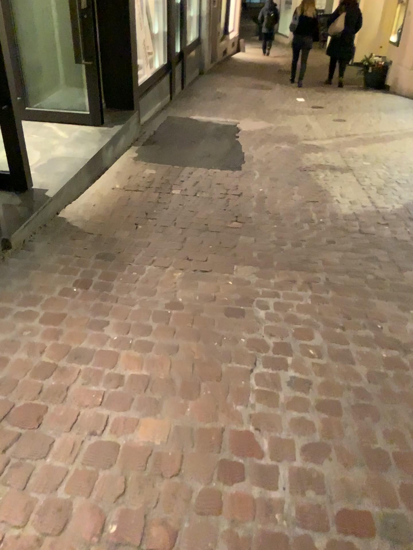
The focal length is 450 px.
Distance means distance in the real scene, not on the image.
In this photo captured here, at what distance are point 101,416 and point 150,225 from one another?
1571 mm

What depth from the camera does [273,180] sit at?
3.79 meters

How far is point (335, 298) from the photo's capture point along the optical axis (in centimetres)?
228

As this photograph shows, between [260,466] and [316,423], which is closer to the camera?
[260,466]

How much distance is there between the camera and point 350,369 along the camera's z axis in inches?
71.8

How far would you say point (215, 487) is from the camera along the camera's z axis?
1.32 metres

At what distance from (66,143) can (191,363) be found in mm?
2700

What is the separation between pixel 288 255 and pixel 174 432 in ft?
4.74

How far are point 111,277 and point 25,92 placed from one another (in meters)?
2.93

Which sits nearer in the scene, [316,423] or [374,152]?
[316,423]

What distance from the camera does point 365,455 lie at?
1460 mm

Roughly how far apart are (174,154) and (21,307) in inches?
102

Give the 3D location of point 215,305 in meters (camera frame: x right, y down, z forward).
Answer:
(0.05, 0.17, 2.16)

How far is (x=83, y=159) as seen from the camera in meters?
3.54

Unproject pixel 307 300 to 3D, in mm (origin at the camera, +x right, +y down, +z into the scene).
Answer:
(506, 158, 2248)

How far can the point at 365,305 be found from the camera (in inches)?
88.2

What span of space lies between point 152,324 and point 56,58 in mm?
3225

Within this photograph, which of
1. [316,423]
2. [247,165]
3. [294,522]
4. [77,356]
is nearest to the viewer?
[294,522]

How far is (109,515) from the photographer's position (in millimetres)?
1229

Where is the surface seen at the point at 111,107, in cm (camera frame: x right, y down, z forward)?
(-98, -170, 476)

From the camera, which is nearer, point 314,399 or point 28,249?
point 314,399

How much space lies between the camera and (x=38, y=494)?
1.26m

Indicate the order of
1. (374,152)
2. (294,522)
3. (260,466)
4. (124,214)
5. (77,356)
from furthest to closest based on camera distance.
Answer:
(374,152) > (124,214) > (77,356) > (260,466) > (294,522)
